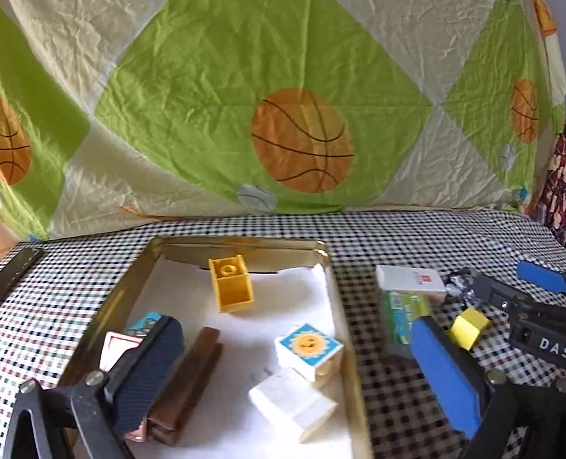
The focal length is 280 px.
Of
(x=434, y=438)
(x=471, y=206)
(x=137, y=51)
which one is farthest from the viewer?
(x=471, y=206)

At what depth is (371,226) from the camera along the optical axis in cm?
44.1

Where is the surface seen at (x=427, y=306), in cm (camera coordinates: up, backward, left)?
(-7.4, -23.6, -14.0)

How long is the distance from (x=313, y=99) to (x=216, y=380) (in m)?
0.357

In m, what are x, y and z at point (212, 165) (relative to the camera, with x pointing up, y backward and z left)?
(0.093, -0.385, 0.102)

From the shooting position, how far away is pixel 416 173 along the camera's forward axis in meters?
0.444

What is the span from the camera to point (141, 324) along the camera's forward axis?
193mm

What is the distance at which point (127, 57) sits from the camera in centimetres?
27.5

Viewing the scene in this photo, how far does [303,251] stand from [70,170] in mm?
381

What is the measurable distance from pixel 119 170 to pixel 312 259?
317mm

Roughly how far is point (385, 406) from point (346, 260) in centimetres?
20.8

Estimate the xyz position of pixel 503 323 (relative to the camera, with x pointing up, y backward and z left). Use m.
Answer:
(-0.106, -0.228, -0.252)

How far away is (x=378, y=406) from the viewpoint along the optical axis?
168 mm

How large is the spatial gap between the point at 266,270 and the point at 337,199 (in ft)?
0.642

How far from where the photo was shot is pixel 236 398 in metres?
0.174

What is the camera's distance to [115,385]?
62 millimetres

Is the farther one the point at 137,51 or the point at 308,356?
the point at 137,51

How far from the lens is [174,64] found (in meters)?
0.299

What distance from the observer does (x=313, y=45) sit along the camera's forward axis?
12.61 inches

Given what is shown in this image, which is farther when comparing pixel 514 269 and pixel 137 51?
pixel 514 269

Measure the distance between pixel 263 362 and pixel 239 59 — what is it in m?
0.351

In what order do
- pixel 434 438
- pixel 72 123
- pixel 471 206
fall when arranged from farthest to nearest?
pixel 471 206 → pixel 72 123 → pixel 434 438
